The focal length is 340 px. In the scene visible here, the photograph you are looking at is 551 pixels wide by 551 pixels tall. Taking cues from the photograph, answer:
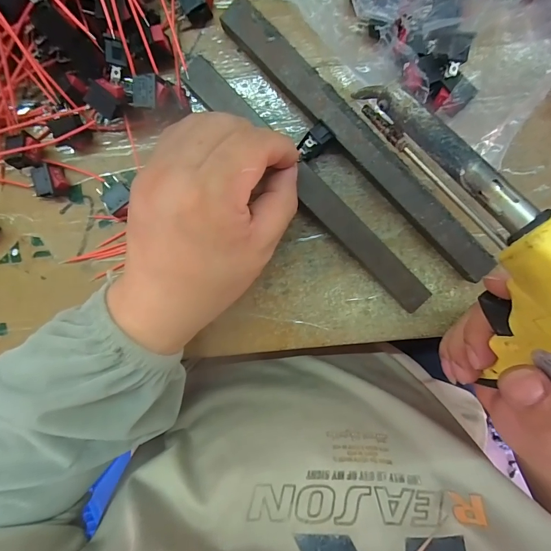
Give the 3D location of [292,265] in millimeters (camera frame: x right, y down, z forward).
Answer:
(13, -8, 251)

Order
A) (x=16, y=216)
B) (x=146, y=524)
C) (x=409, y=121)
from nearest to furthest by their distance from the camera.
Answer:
(x=409, y=121), (x=146, y=524), (x=16, y=216)

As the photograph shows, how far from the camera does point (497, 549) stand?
0.197 meters

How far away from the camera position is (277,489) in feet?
0.719

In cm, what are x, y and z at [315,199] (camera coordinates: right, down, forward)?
(2.7, -5.1, 22.9)

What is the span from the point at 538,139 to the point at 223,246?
0.751ft

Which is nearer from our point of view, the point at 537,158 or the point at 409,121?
the point at 409,121

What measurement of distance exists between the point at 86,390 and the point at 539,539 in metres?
0.275

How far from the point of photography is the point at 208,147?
161 millimetres

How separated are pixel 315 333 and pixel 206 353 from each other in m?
0.083

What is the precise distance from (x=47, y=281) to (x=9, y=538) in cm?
16.0

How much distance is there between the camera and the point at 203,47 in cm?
23.1

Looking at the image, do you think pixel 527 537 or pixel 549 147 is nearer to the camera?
pixel 527 537

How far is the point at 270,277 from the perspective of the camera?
0.828ft

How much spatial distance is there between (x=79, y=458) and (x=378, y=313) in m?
0.215

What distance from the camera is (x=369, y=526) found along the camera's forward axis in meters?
0.210

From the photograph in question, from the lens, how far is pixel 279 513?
212 mm

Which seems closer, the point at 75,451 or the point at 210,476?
the point at 75,451

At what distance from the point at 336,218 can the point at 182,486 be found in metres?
0.204

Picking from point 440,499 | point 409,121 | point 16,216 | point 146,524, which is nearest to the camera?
point 409,121

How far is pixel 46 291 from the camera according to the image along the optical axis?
0.843 feet

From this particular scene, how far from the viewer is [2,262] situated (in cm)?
25.6

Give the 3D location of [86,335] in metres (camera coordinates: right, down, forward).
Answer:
(-0.105, 0.033, 0.190)
